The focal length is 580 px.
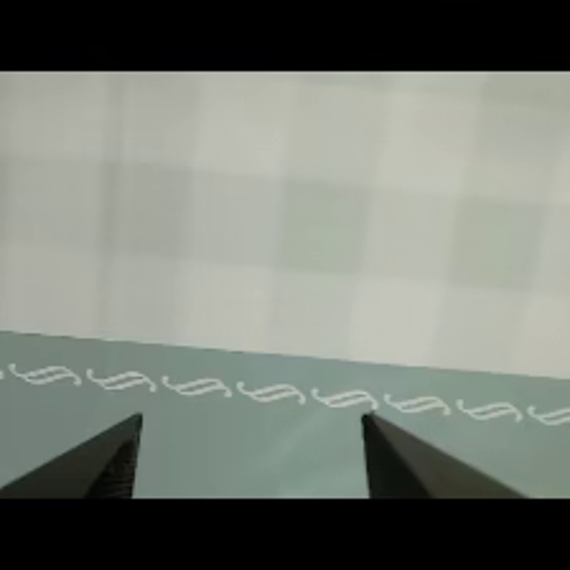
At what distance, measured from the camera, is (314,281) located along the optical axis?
10.91 inches

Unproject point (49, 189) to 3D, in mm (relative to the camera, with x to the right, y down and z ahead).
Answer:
(-90, -58, 265)

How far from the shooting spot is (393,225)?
273 millimetres

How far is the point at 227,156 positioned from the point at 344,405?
0.132 metres

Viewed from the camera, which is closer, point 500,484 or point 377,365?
point 500,484

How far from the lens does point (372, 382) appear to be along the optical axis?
286 millimetres

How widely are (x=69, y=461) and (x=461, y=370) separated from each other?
0.203 meters

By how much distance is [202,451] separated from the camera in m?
0.292

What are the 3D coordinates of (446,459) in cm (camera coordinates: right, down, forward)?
(5.3, 3.8, 15.5)

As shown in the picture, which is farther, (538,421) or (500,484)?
(538,421)

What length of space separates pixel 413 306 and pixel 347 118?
0.093 m

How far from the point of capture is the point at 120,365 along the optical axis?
11.16 inches

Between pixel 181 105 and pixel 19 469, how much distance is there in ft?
0.636

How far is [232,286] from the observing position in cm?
27.7

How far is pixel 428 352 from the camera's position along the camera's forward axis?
11.22 inches

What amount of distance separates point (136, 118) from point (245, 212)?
6.4 centimetres

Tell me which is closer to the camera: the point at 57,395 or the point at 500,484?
the point at 500,484

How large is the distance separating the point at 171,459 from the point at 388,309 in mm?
130

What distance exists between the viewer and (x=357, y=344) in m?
0.283

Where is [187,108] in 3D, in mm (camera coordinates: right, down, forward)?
(-27, -93, 259)

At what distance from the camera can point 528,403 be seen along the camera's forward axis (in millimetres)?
287
